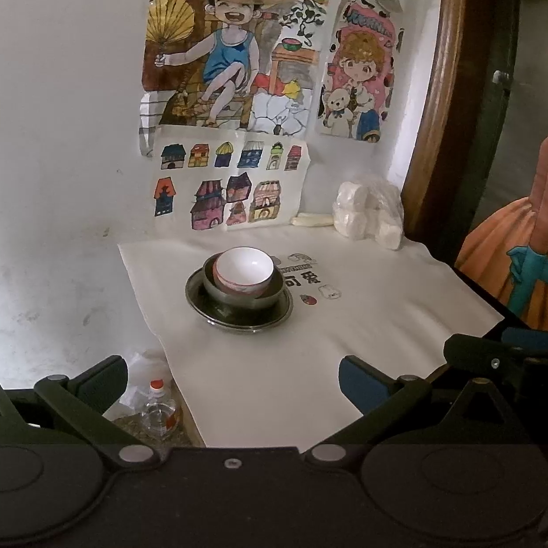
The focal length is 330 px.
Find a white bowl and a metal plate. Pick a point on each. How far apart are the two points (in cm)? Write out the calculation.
White bowl: at (245, 269), depth ≈ 50.8 cm
Metal plate: at (230, 318), depth ≈ 47.7 cm
Difference across the image ≈ 7.7 cm
Depth difference = 50.8 − 47.7 = 3.1 cm
Total distance = √(difference across the image² + depth difference²) = √(7.7² + 3.1²) = 8.3 cm
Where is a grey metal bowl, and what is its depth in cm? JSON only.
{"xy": [277, 284], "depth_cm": 49.8}
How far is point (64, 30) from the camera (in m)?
0.363
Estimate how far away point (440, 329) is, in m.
0.553
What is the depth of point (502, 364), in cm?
11.9
